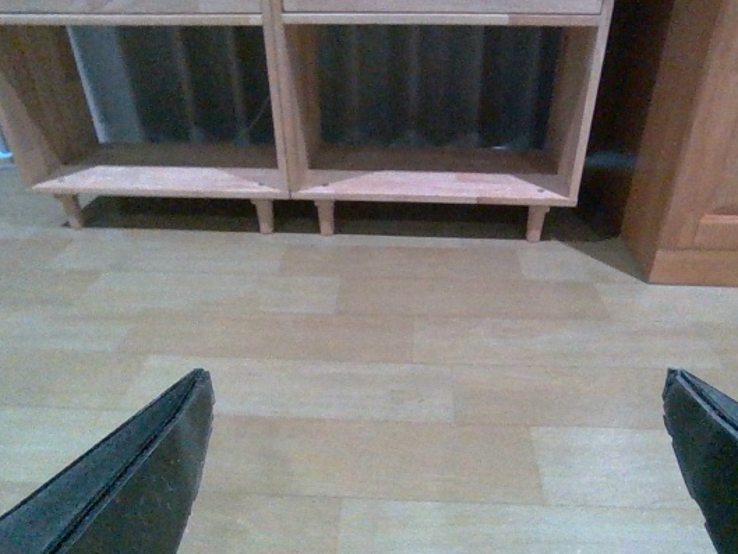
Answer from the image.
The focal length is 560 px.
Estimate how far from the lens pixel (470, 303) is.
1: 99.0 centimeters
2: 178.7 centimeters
1
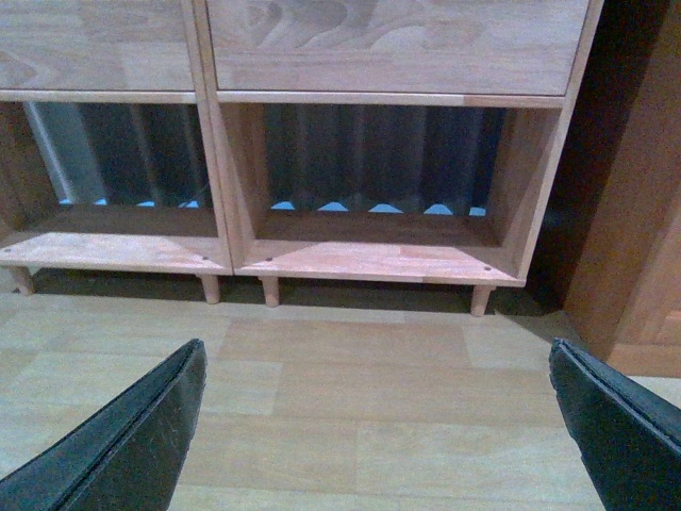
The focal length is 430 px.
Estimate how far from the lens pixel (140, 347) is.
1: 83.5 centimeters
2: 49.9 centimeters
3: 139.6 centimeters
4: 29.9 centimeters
1
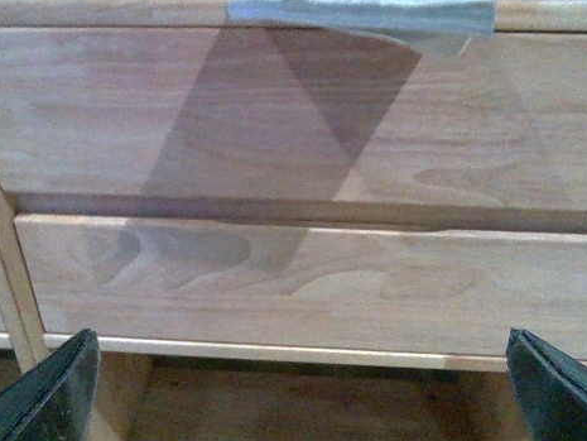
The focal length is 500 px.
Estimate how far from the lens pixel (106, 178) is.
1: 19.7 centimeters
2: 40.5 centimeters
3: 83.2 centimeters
2
